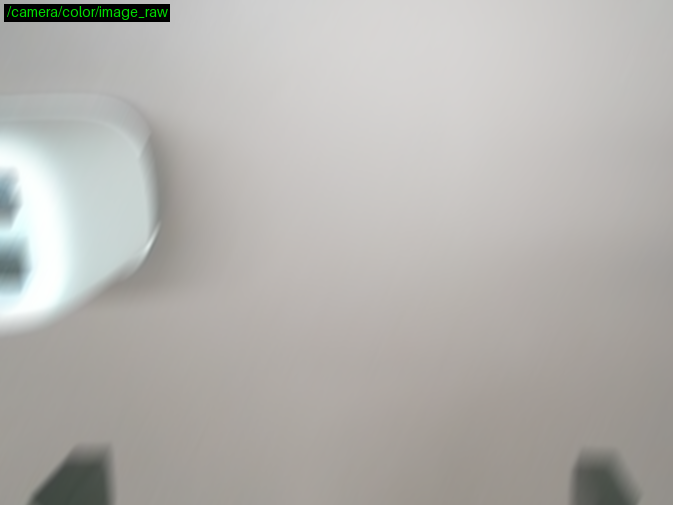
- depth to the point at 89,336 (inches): 27.2
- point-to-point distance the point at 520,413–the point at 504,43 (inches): 12.1
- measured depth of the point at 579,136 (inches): 23.6
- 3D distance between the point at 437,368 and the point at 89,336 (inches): 11.7
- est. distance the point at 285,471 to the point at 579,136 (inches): 15.0
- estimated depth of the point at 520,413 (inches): 26.1
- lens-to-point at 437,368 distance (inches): 26.1
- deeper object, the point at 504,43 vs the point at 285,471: point at 285,471
